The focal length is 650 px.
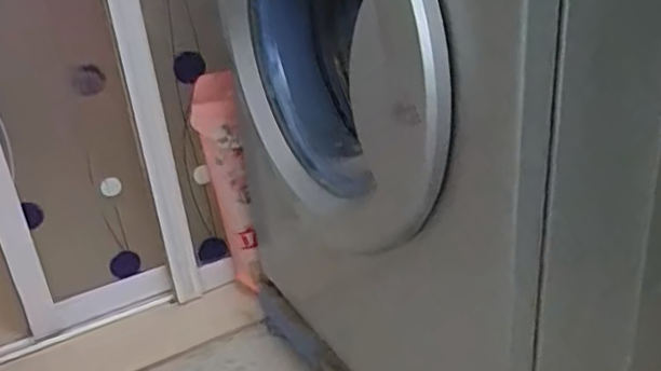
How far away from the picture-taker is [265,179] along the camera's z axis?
1.14m

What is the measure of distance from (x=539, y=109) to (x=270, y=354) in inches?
28.40

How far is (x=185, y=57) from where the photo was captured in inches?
43.41

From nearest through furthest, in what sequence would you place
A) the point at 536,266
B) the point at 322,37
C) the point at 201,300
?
the point at 536,266, the point at 322,37, the point at 201,300

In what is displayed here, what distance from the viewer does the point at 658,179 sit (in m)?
0.57

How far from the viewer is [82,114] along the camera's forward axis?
1134 millimetres

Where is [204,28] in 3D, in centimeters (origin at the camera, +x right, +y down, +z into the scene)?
(-20.7, -25.9, 107.8)

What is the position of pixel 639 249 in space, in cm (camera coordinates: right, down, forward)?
(28.2, 5.8, 59.6)

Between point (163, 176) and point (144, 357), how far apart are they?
0.33 metres

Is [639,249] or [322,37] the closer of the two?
[639,249]

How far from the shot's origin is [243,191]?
116.8 cm

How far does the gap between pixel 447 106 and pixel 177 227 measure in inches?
32.14

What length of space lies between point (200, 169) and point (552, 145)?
2.573ft

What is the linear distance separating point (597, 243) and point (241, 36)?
506 millimetres

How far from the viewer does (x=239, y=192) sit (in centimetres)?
117.4

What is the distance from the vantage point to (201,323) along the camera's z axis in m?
1.21

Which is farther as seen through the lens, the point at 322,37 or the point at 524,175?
the point at 322,37

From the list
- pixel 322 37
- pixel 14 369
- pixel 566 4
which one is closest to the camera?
pixel 566 4

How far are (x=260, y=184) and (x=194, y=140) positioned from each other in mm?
140

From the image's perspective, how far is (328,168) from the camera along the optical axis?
77.8 cm

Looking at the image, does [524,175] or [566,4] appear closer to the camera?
[566,4]

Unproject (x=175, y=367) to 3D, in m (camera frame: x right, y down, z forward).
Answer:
(-0.249, 0.293, 1.053)

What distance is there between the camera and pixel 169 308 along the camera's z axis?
1214mm
